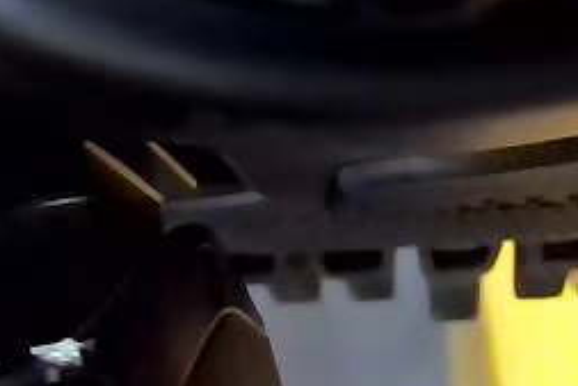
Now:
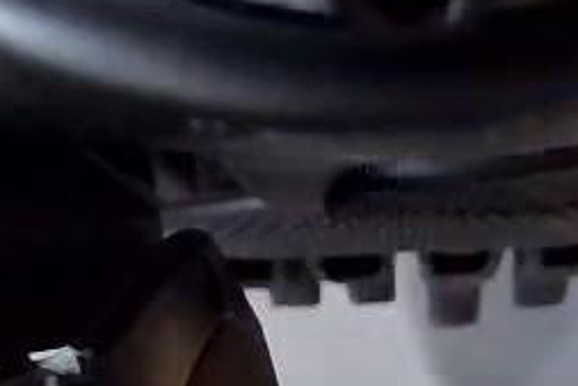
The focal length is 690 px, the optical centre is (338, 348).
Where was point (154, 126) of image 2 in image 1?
on the gripper
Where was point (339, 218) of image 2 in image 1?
on the gripper
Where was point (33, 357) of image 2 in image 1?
on the gripper
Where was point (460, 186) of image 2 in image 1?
on the gripper
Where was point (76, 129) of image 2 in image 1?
on the gripper
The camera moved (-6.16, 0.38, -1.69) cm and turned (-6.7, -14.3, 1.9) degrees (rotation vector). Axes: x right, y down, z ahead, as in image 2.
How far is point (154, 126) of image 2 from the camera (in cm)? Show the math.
Match in image 1: it moves with the camera, so can't triangulate
Estimated depth ≈ 6.0 cm
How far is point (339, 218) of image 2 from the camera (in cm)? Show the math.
Match in image 1: it moves with the camera, so can't triangulate
Estimated depth ≈ 8.3 cm
